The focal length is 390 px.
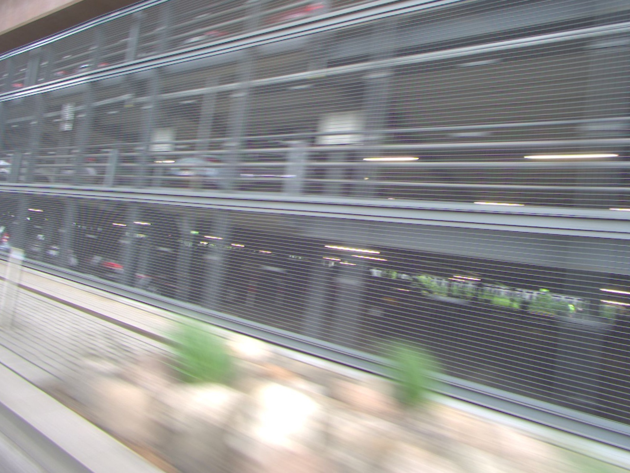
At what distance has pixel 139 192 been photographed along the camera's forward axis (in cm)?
758

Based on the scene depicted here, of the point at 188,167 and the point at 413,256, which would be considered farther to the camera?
the point at 188,167

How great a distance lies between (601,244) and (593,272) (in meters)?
0.30

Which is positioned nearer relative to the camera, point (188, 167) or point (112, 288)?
point (188, 167)

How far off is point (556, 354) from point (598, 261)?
144 inches

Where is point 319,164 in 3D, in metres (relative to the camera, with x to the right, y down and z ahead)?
(0.07, -1.00, 5.67)

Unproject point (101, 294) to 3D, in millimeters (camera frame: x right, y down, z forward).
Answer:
(-4235, 1111, 7852)

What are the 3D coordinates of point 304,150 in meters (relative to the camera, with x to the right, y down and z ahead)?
(-0.16, -1.24, 5.88)

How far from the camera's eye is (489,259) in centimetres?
429

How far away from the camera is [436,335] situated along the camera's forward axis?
1214 cm

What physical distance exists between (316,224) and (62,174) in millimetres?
7107

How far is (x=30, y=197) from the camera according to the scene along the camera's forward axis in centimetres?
1024

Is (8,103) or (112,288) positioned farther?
(8,103)

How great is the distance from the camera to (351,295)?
4.94m

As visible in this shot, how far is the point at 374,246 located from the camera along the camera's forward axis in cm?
523

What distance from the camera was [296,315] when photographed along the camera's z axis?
12.1 metres

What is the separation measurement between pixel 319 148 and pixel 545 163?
3.04 m

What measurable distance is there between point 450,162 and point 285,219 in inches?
92.5

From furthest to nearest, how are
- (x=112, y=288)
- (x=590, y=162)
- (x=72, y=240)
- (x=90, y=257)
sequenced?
(x=72, y=240), (x=90, y=257), (x=112, y=288), (x=590, y=162)

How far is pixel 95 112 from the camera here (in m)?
10.2

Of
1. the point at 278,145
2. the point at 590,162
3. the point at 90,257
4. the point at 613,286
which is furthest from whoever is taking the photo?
the point at 90,257

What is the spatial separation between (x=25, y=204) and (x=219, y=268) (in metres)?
7.48

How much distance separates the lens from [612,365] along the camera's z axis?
437 inches
